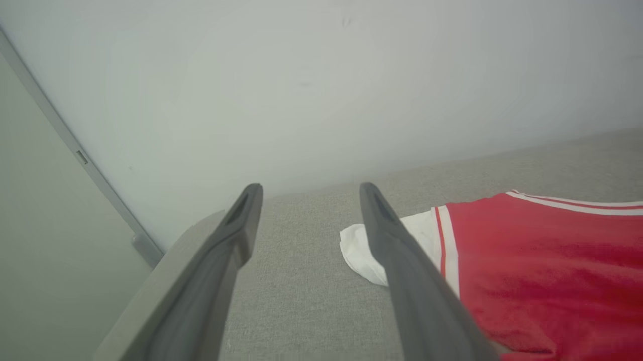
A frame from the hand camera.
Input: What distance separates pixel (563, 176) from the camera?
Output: Close to 300 millimeters.
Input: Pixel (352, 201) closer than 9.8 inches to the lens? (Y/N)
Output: N
